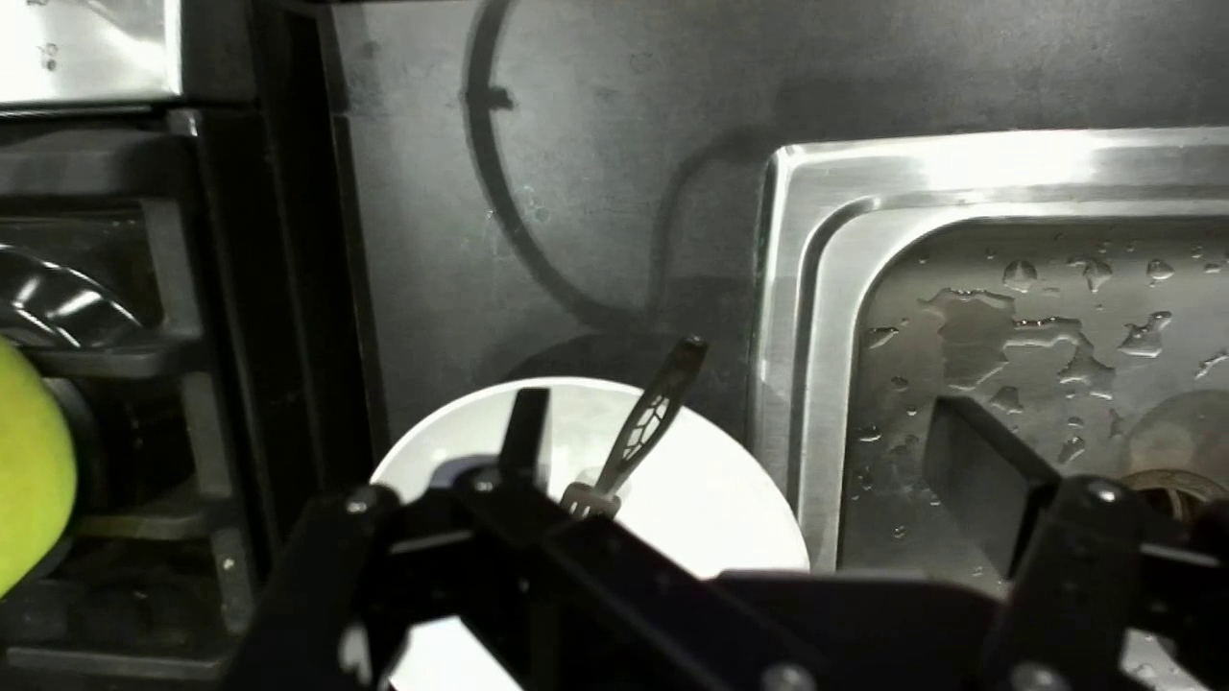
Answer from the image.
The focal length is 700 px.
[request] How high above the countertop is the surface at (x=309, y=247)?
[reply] Approx. 2.5 centimeters
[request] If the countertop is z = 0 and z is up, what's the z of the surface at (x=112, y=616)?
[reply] Approx. 3.1 centimeters
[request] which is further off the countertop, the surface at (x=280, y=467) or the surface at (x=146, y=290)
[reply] The surface at (x=280, y=467)
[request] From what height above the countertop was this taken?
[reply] Approx. 30.3 centimeters
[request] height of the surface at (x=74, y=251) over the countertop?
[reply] Approx. 3.3 centimeters
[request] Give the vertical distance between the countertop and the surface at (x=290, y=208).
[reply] Approx. 3.3 centimeters
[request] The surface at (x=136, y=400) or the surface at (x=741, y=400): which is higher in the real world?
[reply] The surface at (x=136, y=400)
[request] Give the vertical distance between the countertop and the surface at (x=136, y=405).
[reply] Approx. 4.3 centimeters
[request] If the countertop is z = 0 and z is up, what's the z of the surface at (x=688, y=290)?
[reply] Approx. 0.0 centimeters
